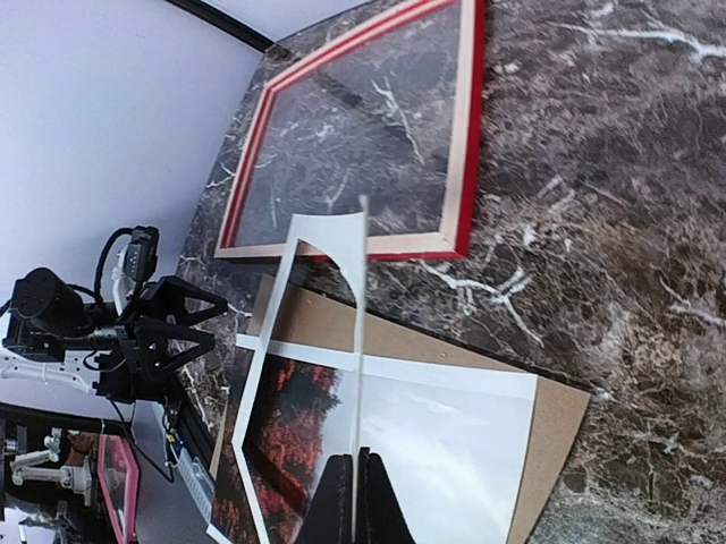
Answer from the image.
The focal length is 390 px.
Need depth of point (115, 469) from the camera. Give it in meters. Its depth is about 0.850 meters.
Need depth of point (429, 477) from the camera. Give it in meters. Its depth is about 0.258 meters.
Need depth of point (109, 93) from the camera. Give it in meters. Its depth is about 0.642 meters.
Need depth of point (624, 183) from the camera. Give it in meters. Its depth is about 0.212 meters.
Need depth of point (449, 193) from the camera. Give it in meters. Its depth is about 0.294 meters.
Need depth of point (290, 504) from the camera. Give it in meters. Its depth is about 0.354 meters.
